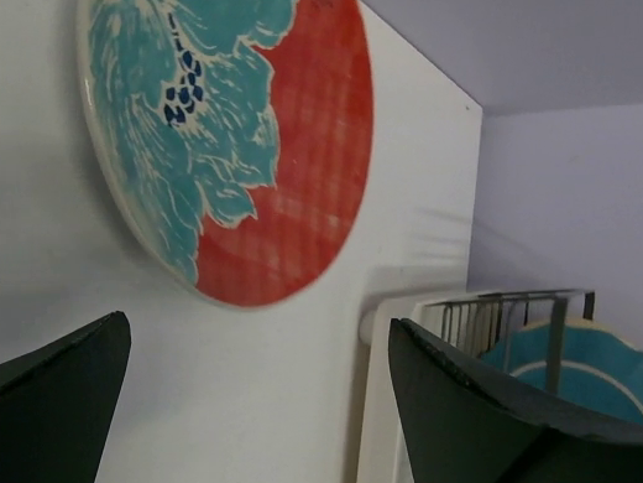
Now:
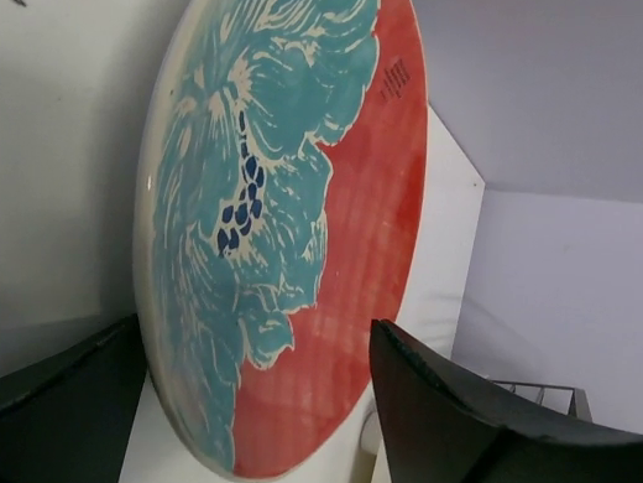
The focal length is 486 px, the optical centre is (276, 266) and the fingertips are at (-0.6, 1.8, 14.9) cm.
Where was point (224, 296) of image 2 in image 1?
[177, 158]
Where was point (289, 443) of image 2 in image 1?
[257, 288]
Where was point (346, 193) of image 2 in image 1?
[292, 92]
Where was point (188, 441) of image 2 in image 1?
[147, 246]
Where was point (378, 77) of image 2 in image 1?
out of view
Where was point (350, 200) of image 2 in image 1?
[297, 98]
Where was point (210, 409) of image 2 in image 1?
[171, 236]
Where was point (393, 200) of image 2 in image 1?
[344, 100]
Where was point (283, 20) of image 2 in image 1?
out of view
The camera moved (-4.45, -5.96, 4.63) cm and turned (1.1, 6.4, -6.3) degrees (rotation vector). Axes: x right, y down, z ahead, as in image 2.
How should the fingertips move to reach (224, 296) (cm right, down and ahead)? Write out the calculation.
Same point in image 1: (177, 158)
Lens distortion: small
Without the rotation = (177, 158) rotated by (-1.1, -6.4, 6.3) degrees = (132, 151)
Parallax in y = 151 - 296 = -145 px
Pixels from centre = 151 - 266 = -115 px
Depth = (focal length * move down - pixels from centre * move ahead) / parallax = (486 * (-5.96) - (-115) * 4.63) / (-145) = (-2896.56 - (-532.45)) / (-145) = -2364.11 / (-145) = 16.3 cm
Right of the camera = (x - centre x) * depth / focal length = (224 - 276) * 16.3 / 486 = -1.7 cm
Down from the camera = (y - centre y) * depth / focal length = (296 - 266) * 16.3 / 486 = 1.0 cm
From the fingertips = (right, down, depth) - fingertips = (-1.7, 1.0, 16.3) - (-0.6, 1.8, 14.9) = (-1.1, -0.8, 1.4) cm
Between the fingers? maybe
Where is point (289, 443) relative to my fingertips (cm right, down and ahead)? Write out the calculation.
Same point in image 1: (257, 288)
Lens distortion: small
Without the rotation = (257, 288) rotated by (-1.1, -6.4, 6.3) degrees = (199, 292)
Parallax in y = 292 - 443 = -151 px
Pixels from centre = 292 - 266 = 26 px
Depth = (focal length * move down - pixels from centre * move ahead) / parallax = (486 * (-5.96) - 26 * 4.63) / (-151) = (-2896.56 - 120.38) / (-151) = -3016.94 / (-151) = 20.0 cm
Right of the camera = (x - centre x) * depth / focal length = (289 - 276) * 20.0 / 486 = 0.5 cm
Down from the camera = (y - centre y) * depth / focal length = (443 - 266) * 20.0 / 486 = 7.3 cm
From the fingertips = (right, down, depth) - fingertips = (0.5, 7.3, 20.0) - (-0.6, 1.8, 14.9) = (1.1, 5.5, 5.1) cm
Between the fingers? no
